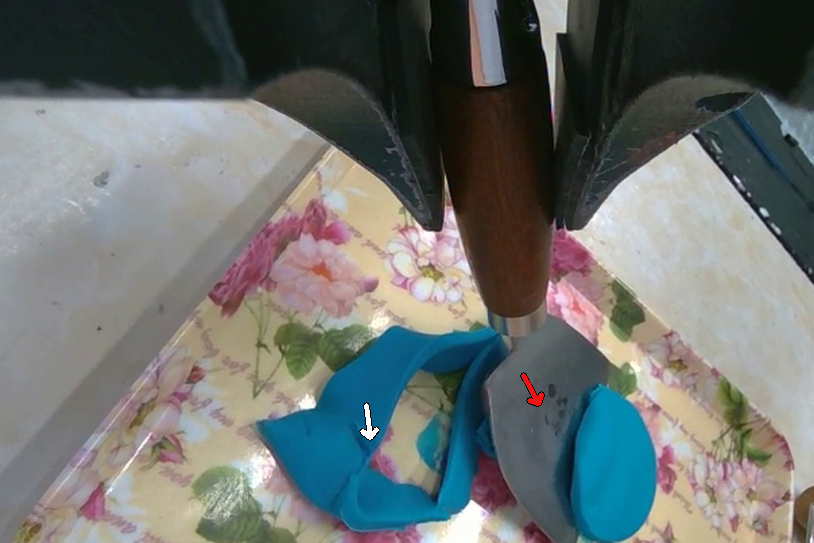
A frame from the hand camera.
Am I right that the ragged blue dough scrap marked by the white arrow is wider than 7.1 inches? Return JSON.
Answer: {"result": false}
